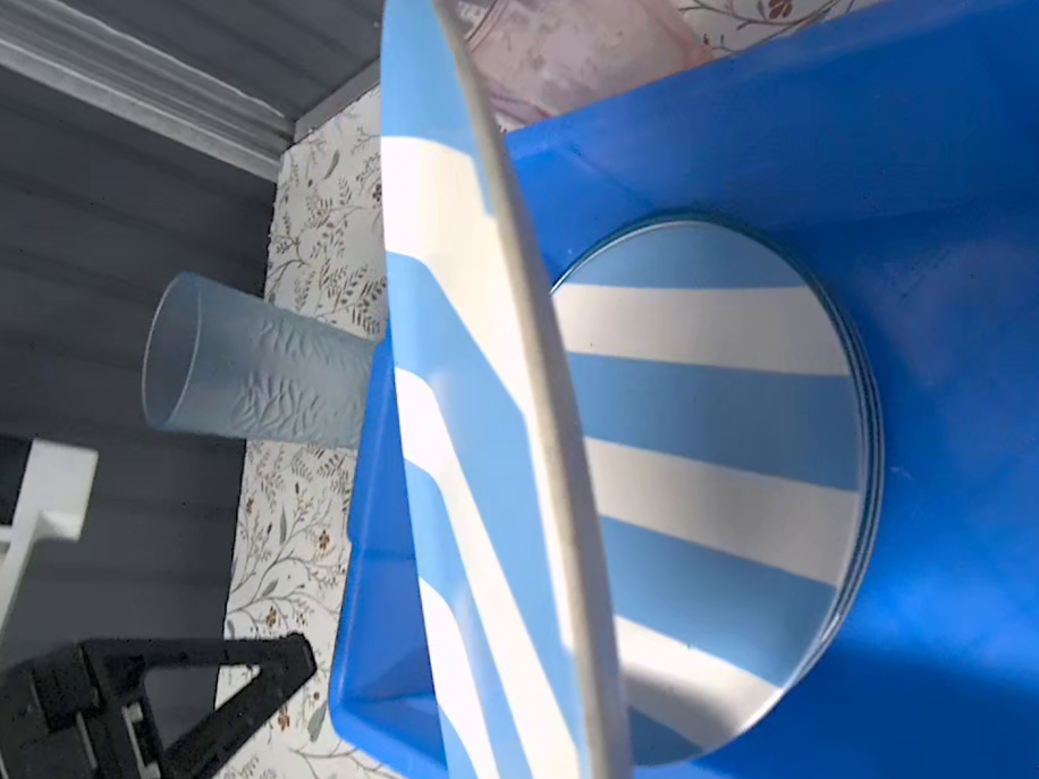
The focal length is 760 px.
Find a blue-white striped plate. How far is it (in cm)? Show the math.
Position in the image: (712, 353)
Edges: (690, 217), (778, 699)
Apparent size = sqrt((778 - 690)^2 + (699 - 217)^2) = 490 px
True size ≈ 17.4 cm
Distance = focal length * true size / apparent size = 760 * 17.4 / 490 = 27.0 cm
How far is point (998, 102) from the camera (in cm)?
21.4
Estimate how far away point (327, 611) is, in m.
0.541
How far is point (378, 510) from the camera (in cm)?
34.4
